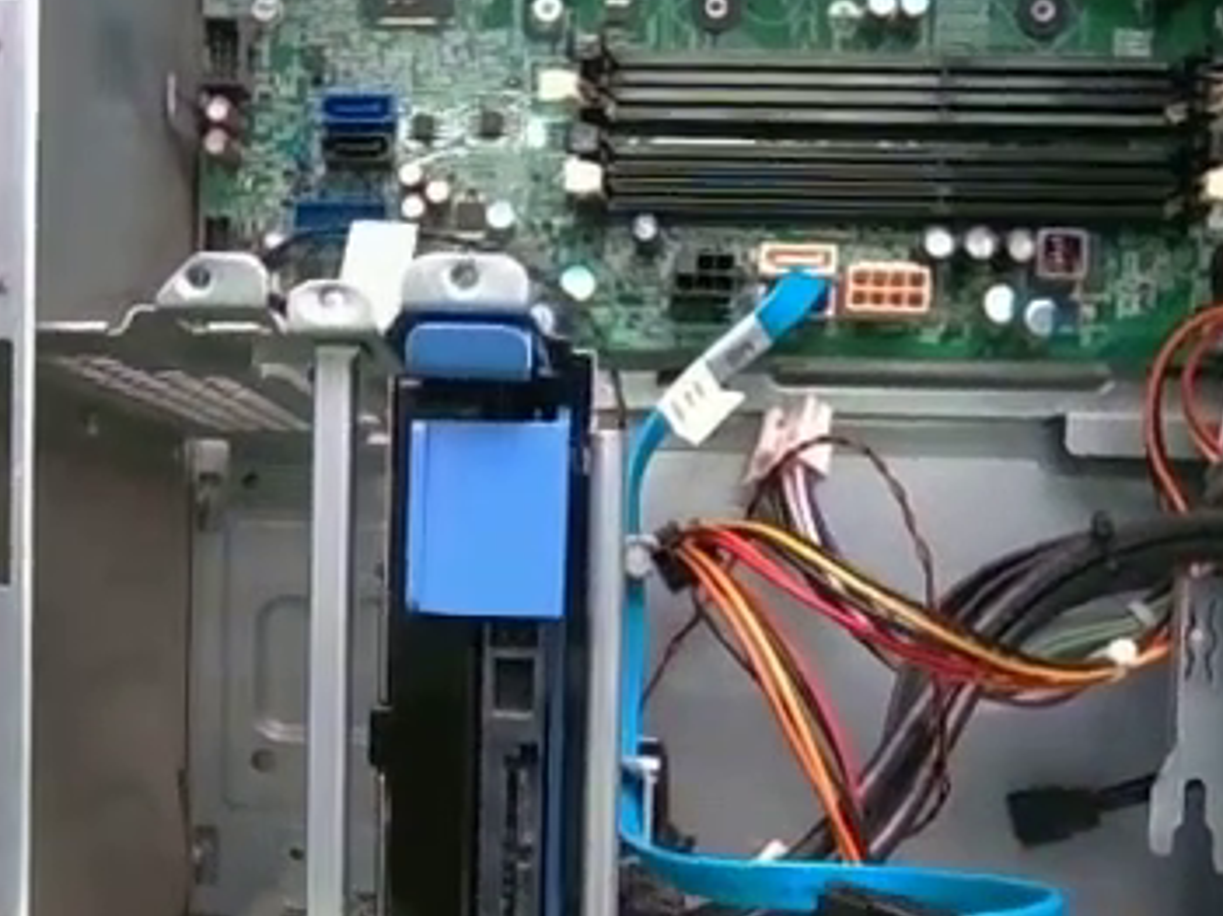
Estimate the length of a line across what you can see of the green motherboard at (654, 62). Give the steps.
Physical size: about 22.4 cm
Opposite edges: (212, 53), (1207, 75)
Apparent size = sqrt((1207 - 212)^2 + (75 - 53)^2) = 995 px
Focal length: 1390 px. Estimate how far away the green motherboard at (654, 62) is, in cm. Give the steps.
Depth = focal length * physical size / apparent size = 1390 * 22.4 / 995 = 31.3 cm
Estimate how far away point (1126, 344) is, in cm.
31.8
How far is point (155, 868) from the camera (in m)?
0.30
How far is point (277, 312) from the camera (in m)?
0.19
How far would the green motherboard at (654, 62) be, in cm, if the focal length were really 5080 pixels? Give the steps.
Depth = focal length * physical size / apparent size = 5080 * 22.4 / 995 = 114.4 cm
